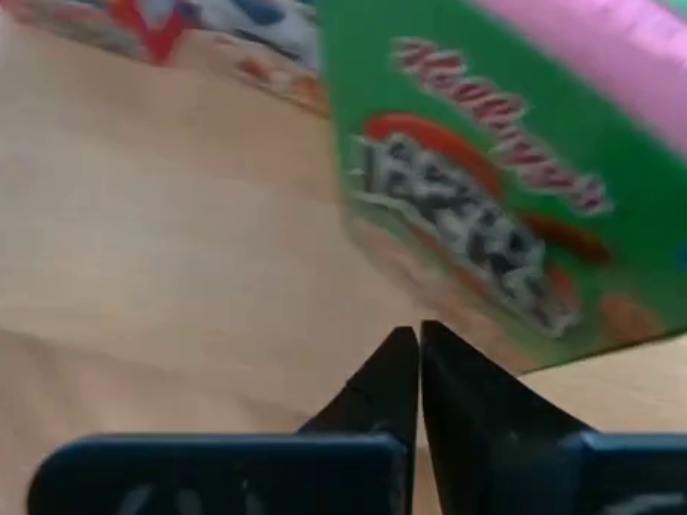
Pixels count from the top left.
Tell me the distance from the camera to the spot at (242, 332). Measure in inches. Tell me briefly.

6.5 inches, roughly.

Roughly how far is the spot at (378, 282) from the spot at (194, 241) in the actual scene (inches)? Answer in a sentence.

They're about 2.6 inches apart.

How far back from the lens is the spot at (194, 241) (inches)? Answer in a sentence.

Its depth is about 7.0 inches.

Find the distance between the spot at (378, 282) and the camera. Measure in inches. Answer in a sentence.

I'd say 6.6 inches.

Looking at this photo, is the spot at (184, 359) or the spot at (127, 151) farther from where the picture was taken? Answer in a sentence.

My answer is the spot at (127, 151).

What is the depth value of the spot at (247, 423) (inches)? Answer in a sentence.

Its depth is about 6.5 inches.

